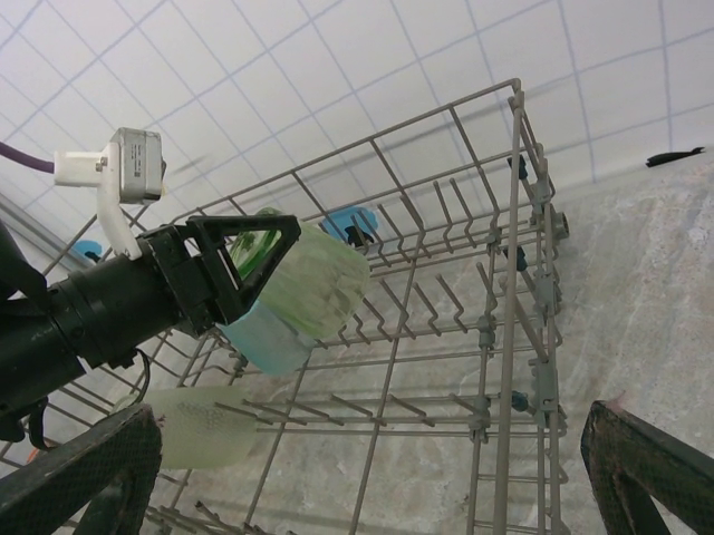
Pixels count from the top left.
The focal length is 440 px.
**Question:** The distance from the gripper fingertips to the rack @ (420,312) is what?
**Answer:** 386 mm

